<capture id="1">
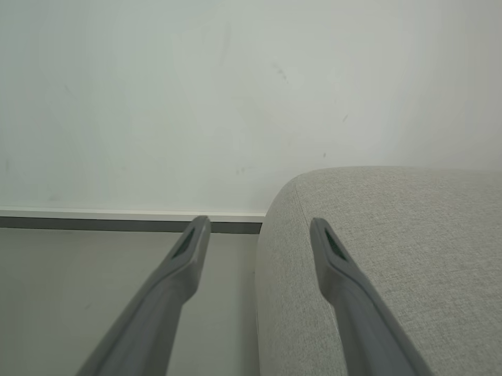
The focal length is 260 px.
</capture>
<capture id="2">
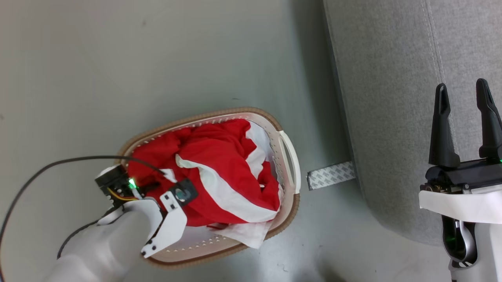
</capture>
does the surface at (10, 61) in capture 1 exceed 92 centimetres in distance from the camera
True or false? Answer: false
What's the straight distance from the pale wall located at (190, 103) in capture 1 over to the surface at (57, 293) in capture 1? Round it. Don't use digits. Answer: forty-nine centimetres
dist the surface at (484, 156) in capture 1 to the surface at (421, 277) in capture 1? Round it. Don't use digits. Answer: sixty-six centimetres
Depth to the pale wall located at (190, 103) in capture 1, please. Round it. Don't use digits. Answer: fifty-six centimetres
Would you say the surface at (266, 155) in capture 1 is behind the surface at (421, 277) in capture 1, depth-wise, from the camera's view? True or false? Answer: true
